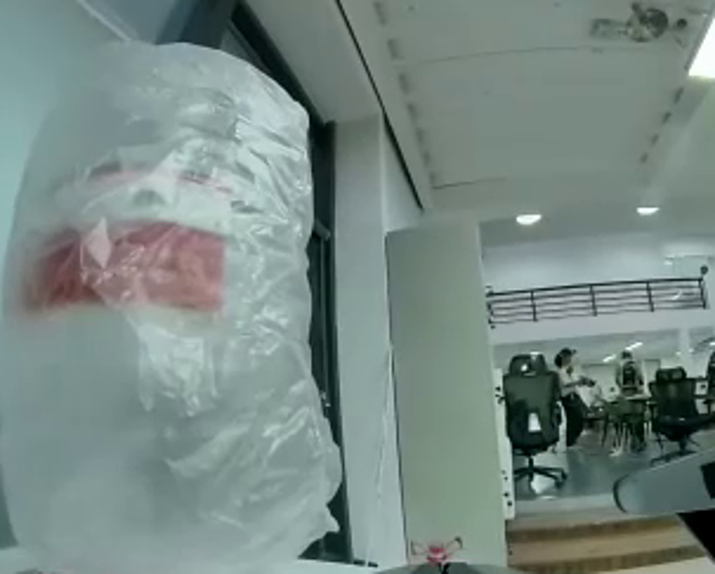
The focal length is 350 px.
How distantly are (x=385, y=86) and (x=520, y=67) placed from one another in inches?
37.99

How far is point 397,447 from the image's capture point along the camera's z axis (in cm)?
151.9

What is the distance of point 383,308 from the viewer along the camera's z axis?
1.791 metres

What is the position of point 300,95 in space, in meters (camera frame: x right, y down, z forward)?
(-0.353, -1.126, 2.138)

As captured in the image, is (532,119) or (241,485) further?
(532,119)

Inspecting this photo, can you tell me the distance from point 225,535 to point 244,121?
34.8 centimetres

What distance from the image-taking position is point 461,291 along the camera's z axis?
170.1 centimetres

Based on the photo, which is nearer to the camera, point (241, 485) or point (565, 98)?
point (241, 485)

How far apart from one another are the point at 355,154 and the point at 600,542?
9.892 feet

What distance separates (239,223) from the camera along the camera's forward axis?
0.299 m

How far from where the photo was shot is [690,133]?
2401mm

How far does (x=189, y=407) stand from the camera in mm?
213

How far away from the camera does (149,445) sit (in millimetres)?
195

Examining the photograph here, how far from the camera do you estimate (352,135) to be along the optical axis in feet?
7.708

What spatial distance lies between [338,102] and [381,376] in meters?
1.703

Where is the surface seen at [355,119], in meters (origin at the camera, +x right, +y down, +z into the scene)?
(-0.041, -1.101, 2.396)

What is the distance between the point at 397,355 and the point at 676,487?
5.210 ft

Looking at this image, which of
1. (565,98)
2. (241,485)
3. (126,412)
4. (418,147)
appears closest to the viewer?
(126,412)

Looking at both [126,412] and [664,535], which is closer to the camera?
[126,412]

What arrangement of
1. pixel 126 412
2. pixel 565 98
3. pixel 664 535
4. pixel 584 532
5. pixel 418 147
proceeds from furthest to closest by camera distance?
1. pixel 418 147
2. pixel 565 98
3. pixel 584 532
4. pixel 664 535
5. pixel 126 412

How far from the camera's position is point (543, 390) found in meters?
3.239

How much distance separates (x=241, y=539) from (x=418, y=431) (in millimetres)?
1418

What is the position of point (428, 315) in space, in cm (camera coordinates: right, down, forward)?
(33.8, 13.0, 171.2)
